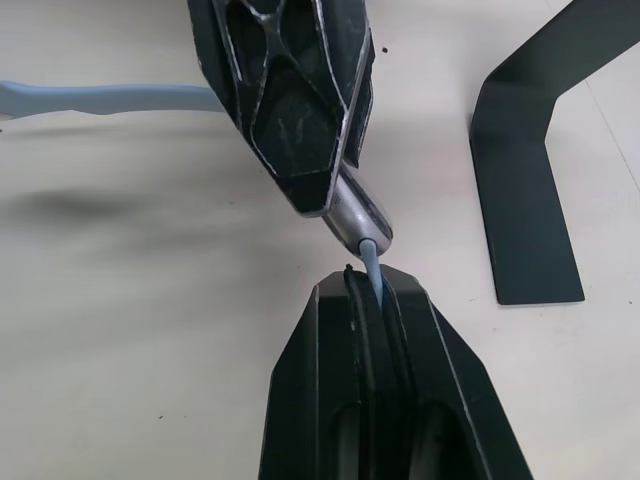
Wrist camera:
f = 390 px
- the spot at pixel (368, 392) range from camera: 59 millimeters
- farther target (the spot at pixel (182, 188), the spot at pixel (388, 324)): The spot at pixel (182, 188)
- the spot at pixel (599, 300) vs the spot at pixel (18, 137) farther: The spot at pixel (599, 300)
- the spot at pixel (69, 401) vs the spot at pixel (224, 50) depth delta: 57 millimeters
